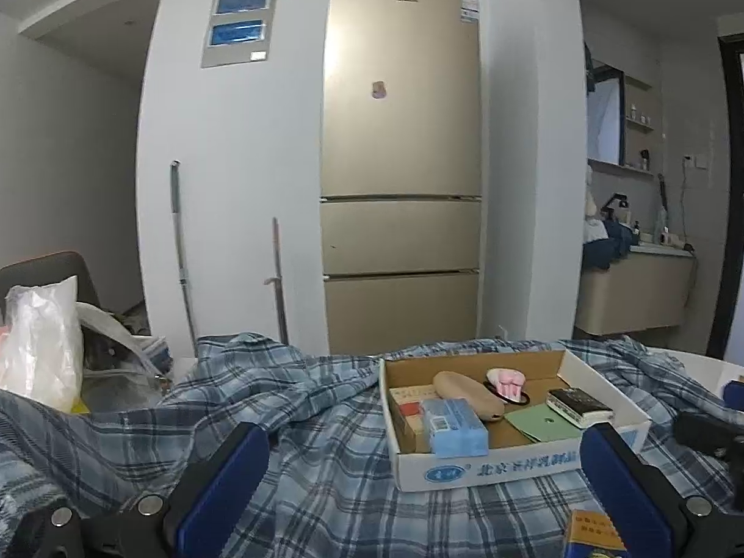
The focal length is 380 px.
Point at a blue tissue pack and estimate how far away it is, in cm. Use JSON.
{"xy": [454, 425], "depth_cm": 27.5}
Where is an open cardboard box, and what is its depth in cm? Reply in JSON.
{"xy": [487, 468], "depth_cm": 27.7}
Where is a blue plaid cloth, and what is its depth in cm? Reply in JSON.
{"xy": [328, 514], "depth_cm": 23.7}
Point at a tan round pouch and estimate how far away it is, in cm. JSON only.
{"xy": [465, 392], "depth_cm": 35.9}
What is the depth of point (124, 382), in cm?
33.0
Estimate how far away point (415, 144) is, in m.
1.11
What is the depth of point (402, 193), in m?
1.15
